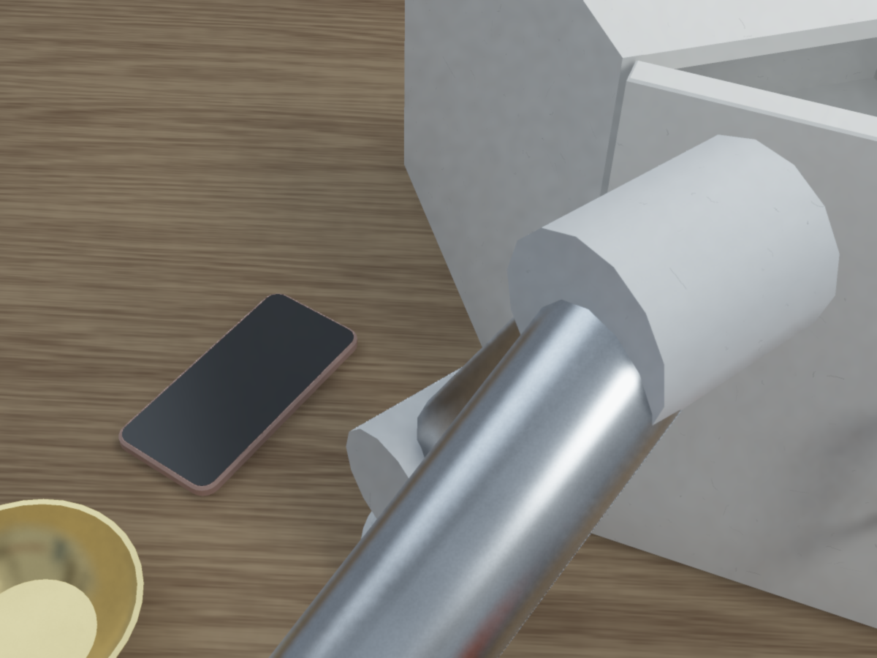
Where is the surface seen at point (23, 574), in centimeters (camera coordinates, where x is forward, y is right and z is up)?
(61.6, -21.6, -12.8)

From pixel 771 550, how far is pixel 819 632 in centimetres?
5.5

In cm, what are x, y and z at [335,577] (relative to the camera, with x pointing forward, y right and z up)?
(33.3, -2.9, -7.0)

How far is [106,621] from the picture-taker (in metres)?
0.597

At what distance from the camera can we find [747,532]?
0.596 meters

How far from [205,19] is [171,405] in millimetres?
422

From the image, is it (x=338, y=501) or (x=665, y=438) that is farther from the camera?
(x=338, y=501)

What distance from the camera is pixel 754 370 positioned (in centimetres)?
51.6

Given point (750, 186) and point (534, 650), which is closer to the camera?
point (750, 186)

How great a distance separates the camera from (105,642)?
0.587 meters

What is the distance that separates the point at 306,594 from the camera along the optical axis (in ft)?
2.032

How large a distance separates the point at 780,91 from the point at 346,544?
517mm

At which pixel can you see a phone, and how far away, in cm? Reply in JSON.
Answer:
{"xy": [237, 393], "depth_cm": 70.0}

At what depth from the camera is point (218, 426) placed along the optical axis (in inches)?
26.88

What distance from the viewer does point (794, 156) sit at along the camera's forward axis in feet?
1.425

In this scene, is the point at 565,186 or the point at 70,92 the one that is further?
the point at 70,92

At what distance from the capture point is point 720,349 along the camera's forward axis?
33.0 cm

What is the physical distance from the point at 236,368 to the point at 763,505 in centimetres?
31.9
